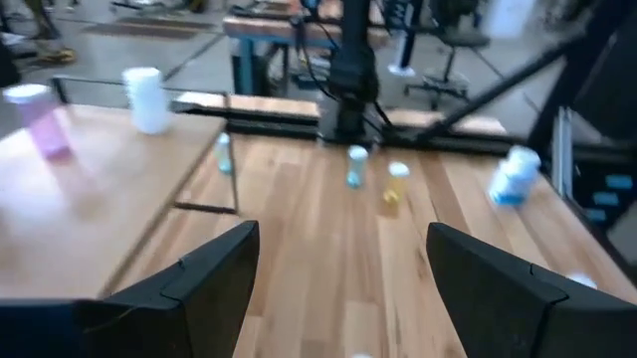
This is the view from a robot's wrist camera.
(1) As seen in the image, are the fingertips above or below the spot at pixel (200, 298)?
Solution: Above.
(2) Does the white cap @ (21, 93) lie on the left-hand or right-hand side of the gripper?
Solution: Left.
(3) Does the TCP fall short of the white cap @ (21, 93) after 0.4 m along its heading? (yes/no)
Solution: No.
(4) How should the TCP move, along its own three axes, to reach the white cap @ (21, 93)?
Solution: 0.257 m to the left / 0.034 m up / 0.174 m forward.
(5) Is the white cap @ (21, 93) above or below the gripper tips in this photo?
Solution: Above.
